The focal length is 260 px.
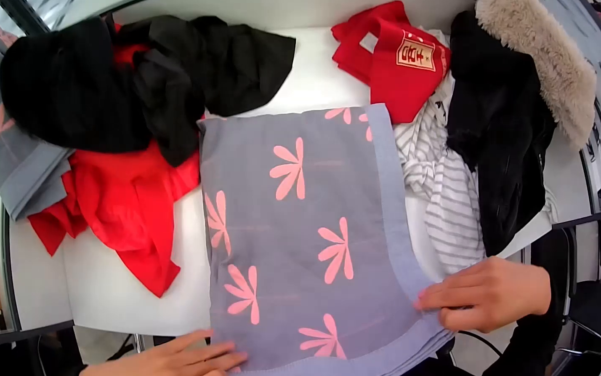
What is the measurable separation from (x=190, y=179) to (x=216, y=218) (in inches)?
2.86

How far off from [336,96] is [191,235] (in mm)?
296

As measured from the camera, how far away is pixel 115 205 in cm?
29.0

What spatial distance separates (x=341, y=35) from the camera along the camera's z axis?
39.6cm

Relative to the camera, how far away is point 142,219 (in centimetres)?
30.6

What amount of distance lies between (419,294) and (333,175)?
7.27 inches

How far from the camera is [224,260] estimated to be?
298mm

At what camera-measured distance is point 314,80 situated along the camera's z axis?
1.300 ft

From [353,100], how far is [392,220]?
189 millimetres

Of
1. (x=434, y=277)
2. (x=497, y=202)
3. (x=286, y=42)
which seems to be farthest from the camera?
(x=286, y=42)

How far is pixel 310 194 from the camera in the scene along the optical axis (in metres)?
0.340

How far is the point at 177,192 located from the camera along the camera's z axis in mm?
327

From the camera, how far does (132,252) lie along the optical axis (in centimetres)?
30.1

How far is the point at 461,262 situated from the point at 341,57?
386mm

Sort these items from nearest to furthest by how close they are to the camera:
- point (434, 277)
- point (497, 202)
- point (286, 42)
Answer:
1. point (497, 202)
2. point (434, 277)
3. point (286, 42)

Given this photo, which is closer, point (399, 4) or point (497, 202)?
point (497, 202)

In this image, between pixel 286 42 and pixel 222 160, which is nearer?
pixel 222 160

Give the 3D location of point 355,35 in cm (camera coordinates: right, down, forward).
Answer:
(10.0, -26.1, 38.4)

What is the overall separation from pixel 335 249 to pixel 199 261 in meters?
0.182

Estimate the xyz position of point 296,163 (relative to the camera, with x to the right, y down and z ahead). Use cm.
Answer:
(-0.5, -3.2, 34.4)

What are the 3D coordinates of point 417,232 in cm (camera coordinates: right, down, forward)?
(17.3, 6.6, 35.0)

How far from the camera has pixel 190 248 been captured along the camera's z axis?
1.057ft
